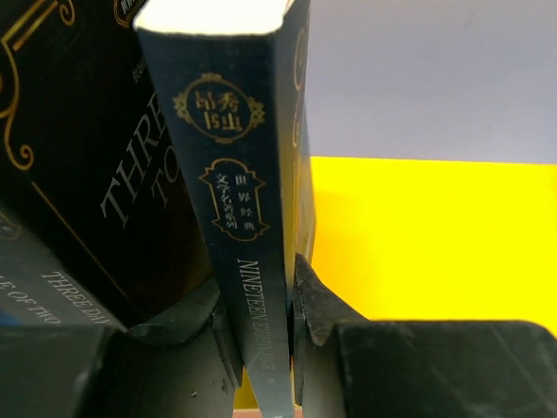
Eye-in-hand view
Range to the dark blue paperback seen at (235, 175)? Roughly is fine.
2 inches
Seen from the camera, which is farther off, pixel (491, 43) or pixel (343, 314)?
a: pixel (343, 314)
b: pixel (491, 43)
b
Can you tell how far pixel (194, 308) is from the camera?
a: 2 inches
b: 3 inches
b
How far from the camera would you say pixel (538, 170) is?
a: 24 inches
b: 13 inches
b
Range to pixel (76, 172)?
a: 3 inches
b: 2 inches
a
